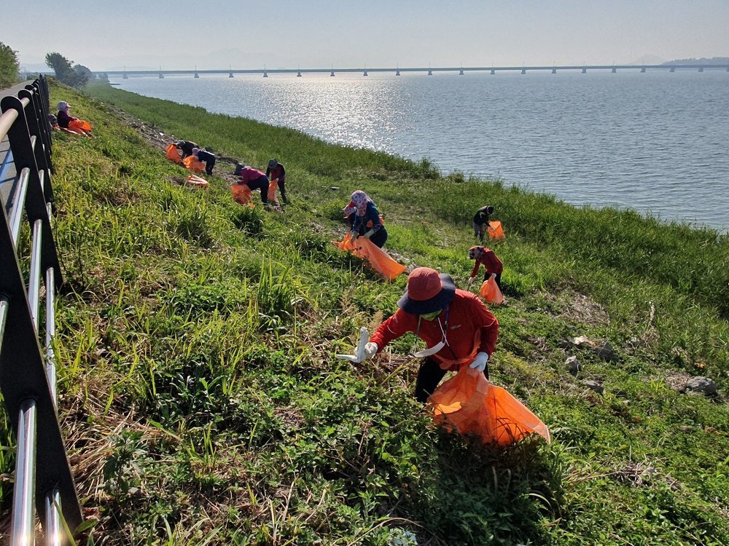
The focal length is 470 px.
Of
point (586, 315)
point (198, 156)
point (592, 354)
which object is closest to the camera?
point (592, 354)

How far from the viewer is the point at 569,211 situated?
12664 mm

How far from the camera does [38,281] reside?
7.39ft

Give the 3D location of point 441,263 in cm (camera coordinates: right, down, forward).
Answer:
(136, -17, 828)

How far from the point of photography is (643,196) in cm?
1675

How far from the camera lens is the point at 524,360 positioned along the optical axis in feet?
18.3

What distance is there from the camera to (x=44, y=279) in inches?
131

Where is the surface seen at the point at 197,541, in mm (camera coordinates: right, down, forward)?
(-763, 1225, 2133)

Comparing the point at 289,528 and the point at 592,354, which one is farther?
the point at 592,354

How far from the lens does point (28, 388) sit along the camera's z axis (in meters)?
1.50

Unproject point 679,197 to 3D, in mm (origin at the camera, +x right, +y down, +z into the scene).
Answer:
(11215, -2690, 16672)

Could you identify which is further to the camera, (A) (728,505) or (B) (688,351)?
(B) (688,351)

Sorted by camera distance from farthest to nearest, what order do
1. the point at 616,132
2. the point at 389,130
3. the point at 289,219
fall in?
the point at 389,130, the point at 616,132, the point at 289,219

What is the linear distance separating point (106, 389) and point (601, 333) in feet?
20.1

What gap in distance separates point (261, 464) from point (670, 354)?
5.86 m

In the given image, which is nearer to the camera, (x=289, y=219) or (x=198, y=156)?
(x=289, y=219)

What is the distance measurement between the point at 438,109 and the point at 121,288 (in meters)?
56.0

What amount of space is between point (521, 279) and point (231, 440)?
244 inches

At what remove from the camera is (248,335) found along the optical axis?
3471mm

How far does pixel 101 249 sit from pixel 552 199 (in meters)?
13.0

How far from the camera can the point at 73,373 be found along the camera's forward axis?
102 inches

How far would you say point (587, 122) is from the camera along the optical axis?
36594 mm

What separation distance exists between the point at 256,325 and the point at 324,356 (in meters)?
0.58
